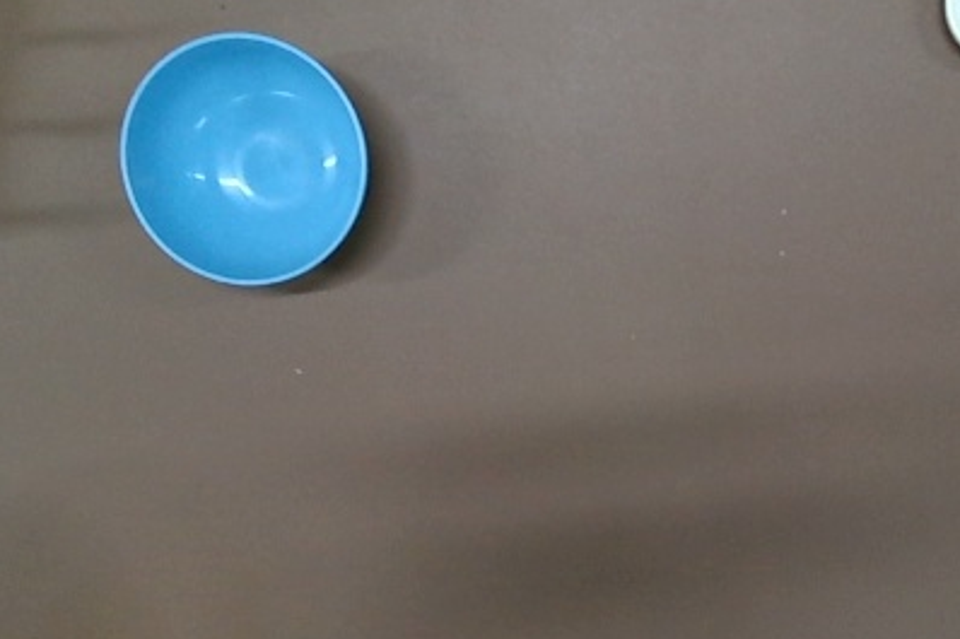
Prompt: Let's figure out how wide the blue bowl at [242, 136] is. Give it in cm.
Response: 13.1 cm

